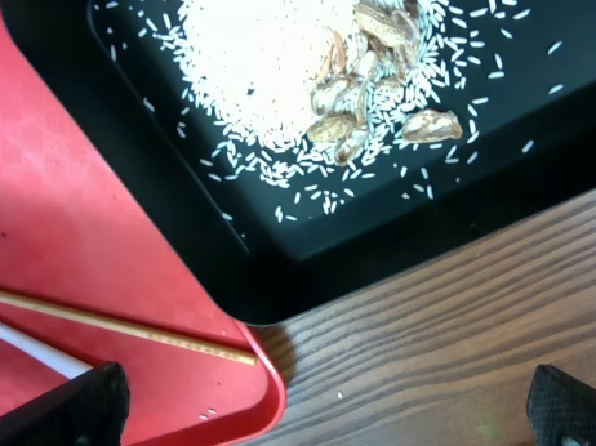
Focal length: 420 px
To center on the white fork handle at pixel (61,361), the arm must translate left.
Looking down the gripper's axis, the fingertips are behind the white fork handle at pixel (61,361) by 15.3 cm.
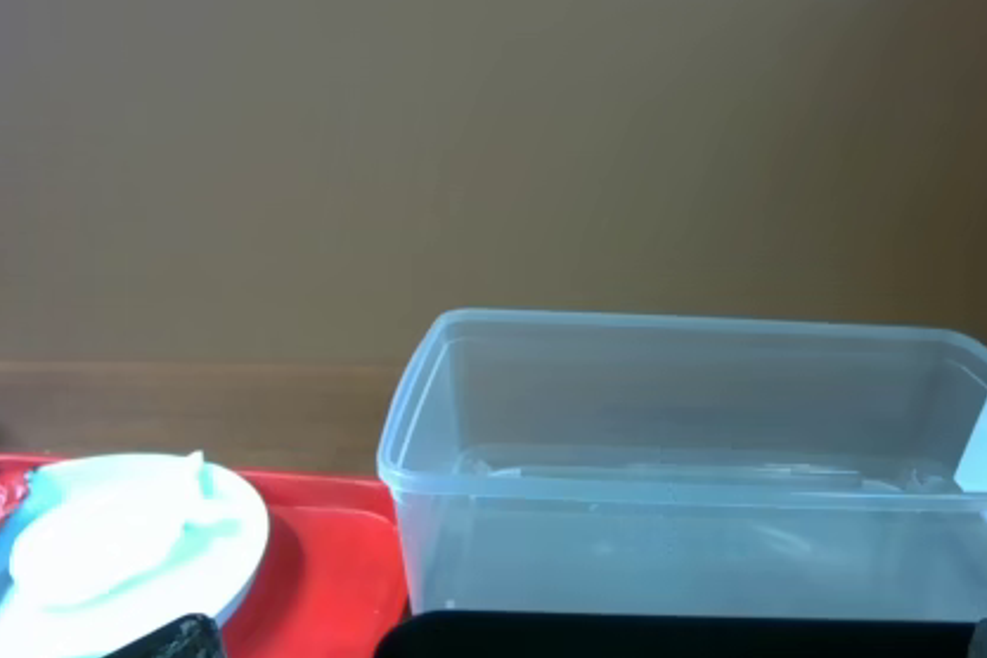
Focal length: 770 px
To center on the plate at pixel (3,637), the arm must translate left.
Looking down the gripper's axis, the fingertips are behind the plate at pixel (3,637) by 17.7 cm.
